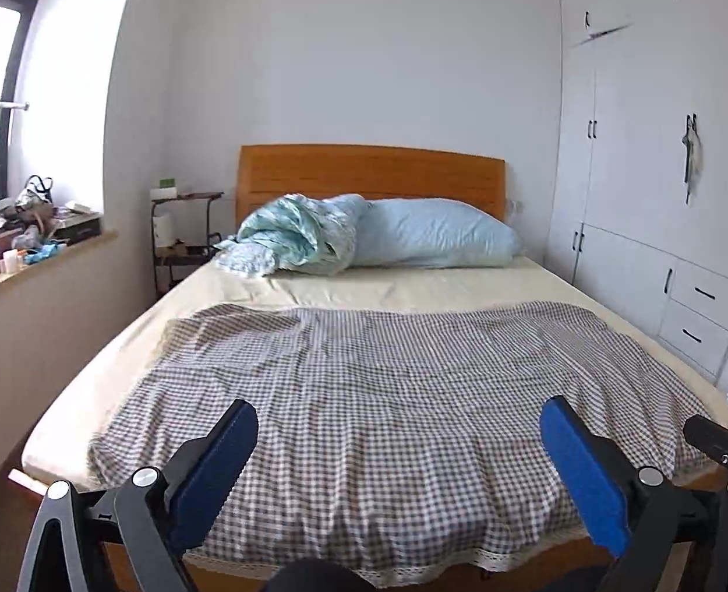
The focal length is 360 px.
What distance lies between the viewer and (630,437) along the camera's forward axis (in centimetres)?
53.2

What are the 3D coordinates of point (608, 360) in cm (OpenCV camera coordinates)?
(67.4, 18.0, 81.8)

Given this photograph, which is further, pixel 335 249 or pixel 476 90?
pixel 476 90

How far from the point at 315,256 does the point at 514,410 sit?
37.96 inches

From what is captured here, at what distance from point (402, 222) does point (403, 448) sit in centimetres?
126.8

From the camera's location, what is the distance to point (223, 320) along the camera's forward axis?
2.993 ft

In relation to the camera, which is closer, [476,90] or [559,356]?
[559,356]

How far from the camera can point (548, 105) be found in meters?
2.092

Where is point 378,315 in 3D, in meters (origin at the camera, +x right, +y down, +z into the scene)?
(0.044, 0.060, 1.111)

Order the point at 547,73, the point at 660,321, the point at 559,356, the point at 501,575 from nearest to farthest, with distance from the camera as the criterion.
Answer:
the point at 501,575 → the point at 559,356 → the point at 660,321 → the point at 547,73

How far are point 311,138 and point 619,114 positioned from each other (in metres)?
1.905

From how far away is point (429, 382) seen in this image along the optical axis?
76.9cm

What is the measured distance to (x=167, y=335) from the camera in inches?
32.84

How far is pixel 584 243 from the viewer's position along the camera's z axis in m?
1.960

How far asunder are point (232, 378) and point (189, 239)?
1586mm

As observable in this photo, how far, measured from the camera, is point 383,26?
6.225ft

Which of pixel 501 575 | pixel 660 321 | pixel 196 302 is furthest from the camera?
pixel 660 321

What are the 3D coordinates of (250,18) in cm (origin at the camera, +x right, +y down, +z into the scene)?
(-82.9, -188.2, 182.3)

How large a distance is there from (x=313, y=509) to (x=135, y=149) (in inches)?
83.63

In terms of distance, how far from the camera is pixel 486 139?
217.8 centimetres

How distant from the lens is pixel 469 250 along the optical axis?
5.354 ft

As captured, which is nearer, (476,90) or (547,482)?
(547,482)

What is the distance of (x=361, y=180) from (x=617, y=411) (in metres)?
1.900
